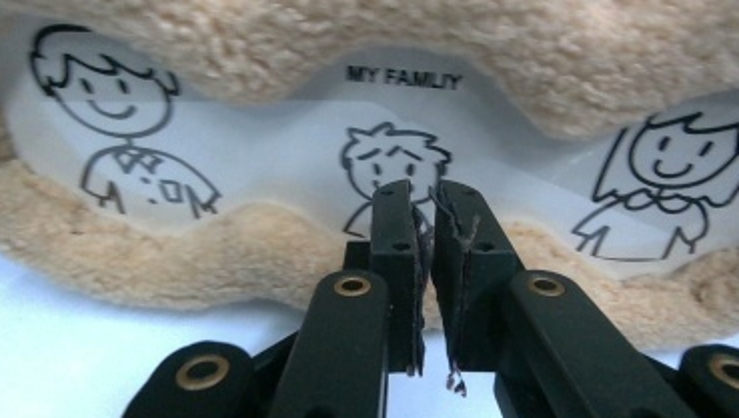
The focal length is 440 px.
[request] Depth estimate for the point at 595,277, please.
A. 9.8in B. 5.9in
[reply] B. 5.9in
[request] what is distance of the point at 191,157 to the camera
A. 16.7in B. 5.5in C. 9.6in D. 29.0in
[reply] B. 5.5in
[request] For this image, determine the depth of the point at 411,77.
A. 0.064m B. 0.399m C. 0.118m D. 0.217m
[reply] C. 0.118m
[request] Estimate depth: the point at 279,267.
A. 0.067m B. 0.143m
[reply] B. 0.143m
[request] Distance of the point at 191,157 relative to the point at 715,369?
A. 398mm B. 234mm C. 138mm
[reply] C. 138mm
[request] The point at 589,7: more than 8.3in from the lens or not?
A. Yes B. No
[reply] B. No
